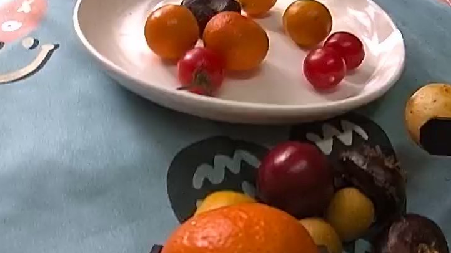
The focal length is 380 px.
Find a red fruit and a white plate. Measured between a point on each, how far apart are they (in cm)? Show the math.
Red fruit: pixel (294, 172), depth ≈ 17.8 cm
White plate: pixel (113, 6), depth ≈ 29.3 cm
Offset in the image plane ≈ 18.6 cm
Depth offset = 29.3 − 17.8 = 11.5 cm
Distance = √(offset in the image plane² + depth offset²) = √(18.6² + 11.5²) = 21.9 cm
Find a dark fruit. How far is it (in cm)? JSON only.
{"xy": [412, 251], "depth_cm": 16.9}
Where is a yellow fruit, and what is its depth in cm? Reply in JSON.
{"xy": [350, 212], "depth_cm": 18.2}
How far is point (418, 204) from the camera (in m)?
0.214
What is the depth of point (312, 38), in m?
0.283
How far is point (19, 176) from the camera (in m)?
0.186
